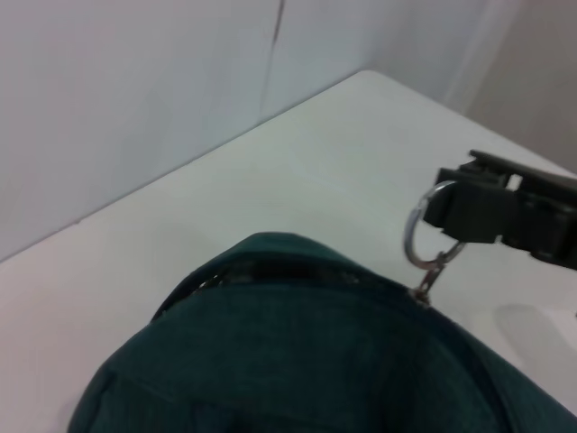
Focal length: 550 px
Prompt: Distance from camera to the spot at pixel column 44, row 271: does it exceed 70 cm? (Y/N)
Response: N

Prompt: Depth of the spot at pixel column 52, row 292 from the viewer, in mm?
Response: 416 mm

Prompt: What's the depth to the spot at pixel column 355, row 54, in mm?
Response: 728 mm

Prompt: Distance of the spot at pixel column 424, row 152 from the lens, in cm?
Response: 67 cm

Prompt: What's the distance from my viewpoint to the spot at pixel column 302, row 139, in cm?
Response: 63 cm

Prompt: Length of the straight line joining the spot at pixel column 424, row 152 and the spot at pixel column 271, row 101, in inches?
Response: 8 in

